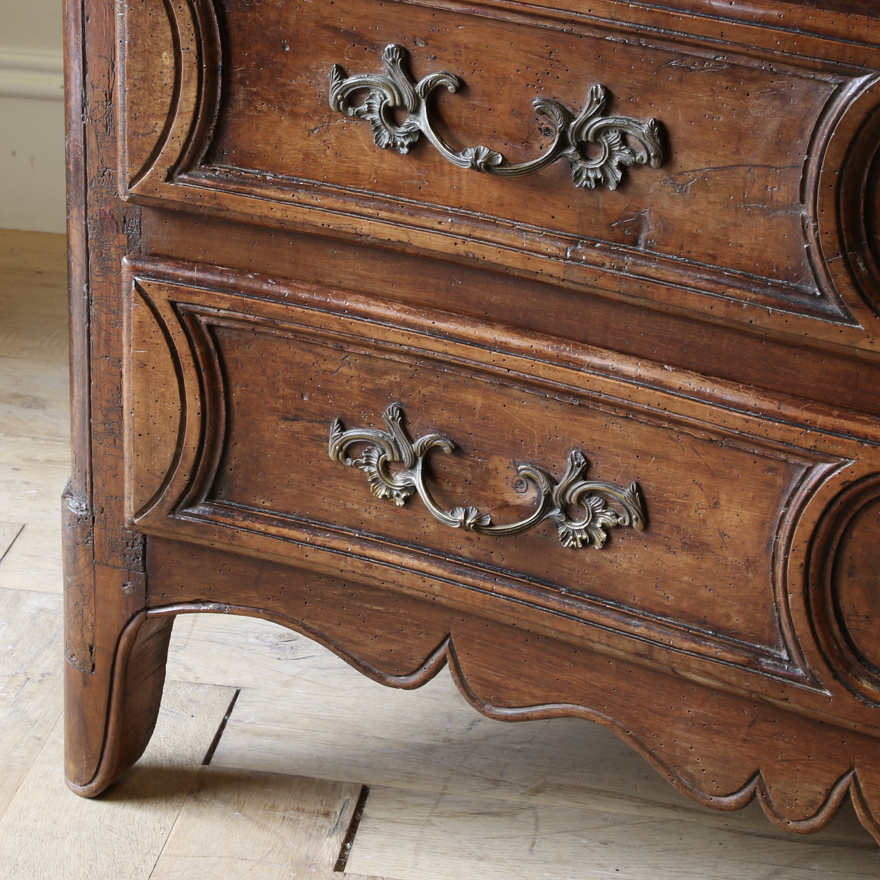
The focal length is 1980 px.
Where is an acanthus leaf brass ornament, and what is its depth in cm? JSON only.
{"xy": [564, 123], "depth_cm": 119.5}
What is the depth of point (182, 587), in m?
1.444
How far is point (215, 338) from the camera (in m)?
1.356
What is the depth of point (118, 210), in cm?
135.6
